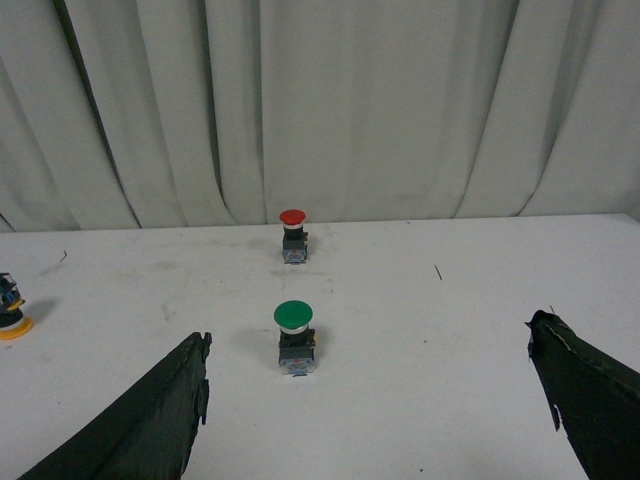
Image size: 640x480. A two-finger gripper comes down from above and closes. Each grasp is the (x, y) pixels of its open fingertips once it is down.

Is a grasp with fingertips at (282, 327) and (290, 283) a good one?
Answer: No

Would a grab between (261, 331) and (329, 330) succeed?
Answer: Yes

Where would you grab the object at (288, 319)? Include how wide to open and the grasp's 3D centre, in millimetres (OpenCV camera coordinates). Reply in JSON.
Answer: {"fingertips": [[266, 336], [323, 334]], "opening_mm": 59, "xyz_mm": [-27, 93, 406]}

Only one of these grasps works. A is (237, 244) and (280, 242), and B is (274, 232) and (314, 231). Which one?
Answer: B

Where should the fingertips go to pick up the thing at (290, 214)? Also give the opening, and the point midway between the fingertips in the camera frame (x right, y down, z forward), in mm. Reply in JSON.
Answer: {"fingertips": [[274, 234], [313, 231]], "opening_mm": 58, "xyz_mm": [-40, -17, 593]}

